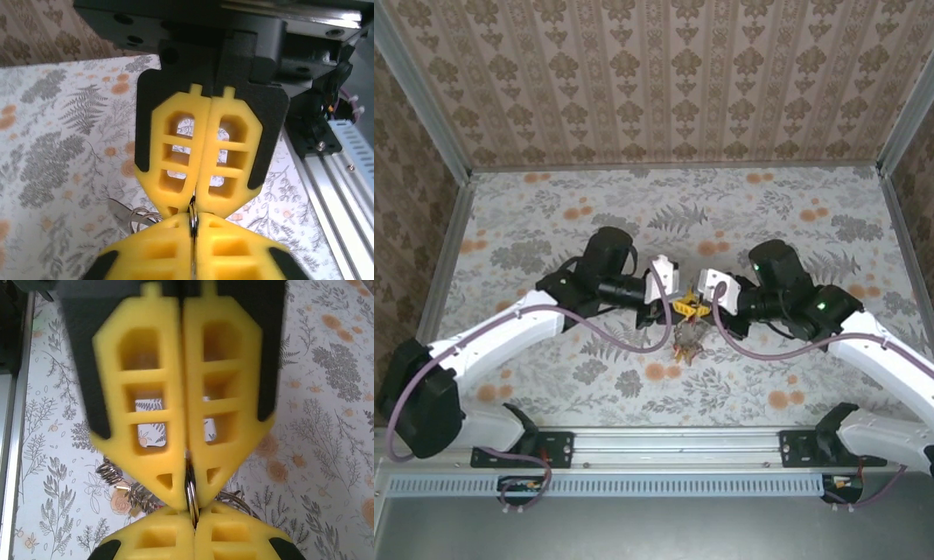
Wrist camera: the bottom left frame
distance from the surface at 338,528 to the surface at 214,476? I need it in cm. Leave out the unit.
Answer: 30.5
distance from the surface at 304,421 to the surface at 353,451? I need it in cm. Leave out the unit.
Answer: 8.3
distance from the surface at 73,546 to the surface at 184,427? I need it in cm. Leave out the unit.
Answer: 25.7
Give me the depth of the surface at 338,528. I need it in cm. Leave out the unit.
Answer: 29.0
Determine whether the surface at 73,546 or the surface at 353,451 is closer to the camera.
Answer: surface at 73,546
Now determine: the surface at 184,427 or the surface at 2,401, which is farther from the camera?
Answer: surface at 2,401
